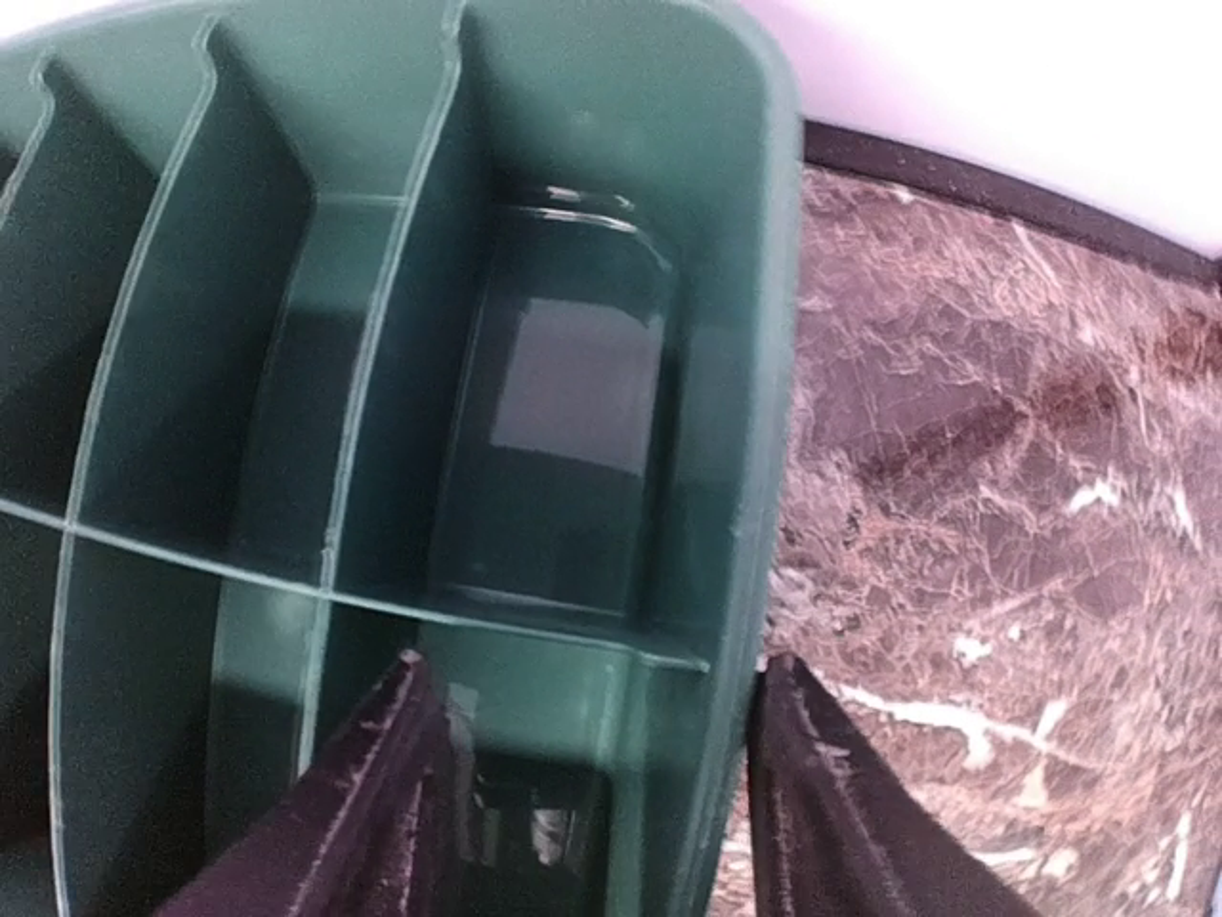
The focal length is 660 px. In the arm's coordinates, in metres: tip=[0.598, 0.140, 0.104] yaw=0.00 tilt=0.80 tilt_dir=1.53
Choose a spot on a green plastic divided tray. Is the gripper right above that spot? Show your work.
Green plastic divided tray: at (396, 297)
Going straight down, the gripper lands at: (588, 643)
Gap right in the image ≈ -0.035 m
Gap up in the image ≈ 0.064 m
Image right, in the arm's axes = (cos(yaw), sin(yaw)) = (cos(0.00), sin(0.00)) = (1.000, 0.000)
Image up, in the arm's axes = (-sin(yaw), cos(yaw)) = (0.000, 1.000)
Move = gap right · image right + gap up · image up = -0.035 · (1.000, 0.000) + 0.064 · (0.000, 1.000) = (-0.035, 0.064) m
Target = tip + move = (0.598, 0.140) + (-0.035, 0.064) = (0.563, 0.204) m
Length of the move = √((-0.035)² + 0.064²) = 0.073 m
Lined up (within 0.02 m)? 0.073 ≥ 0.02, so no
